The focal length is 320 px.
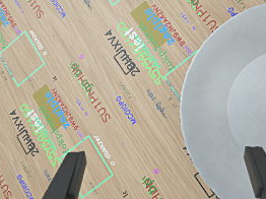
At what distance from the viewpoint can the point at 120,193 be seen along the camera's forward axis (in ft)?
1.284

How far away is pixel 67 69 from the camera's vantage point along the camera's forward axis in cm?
41.9

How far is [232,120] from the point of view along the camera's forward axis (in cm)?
33.8

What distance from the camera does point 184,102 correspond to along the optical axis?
0.340 metres

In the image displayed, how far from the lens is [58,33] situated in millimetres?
425

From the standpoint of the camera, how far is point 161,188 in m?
0.372

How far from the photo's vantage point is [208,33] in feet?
1.151
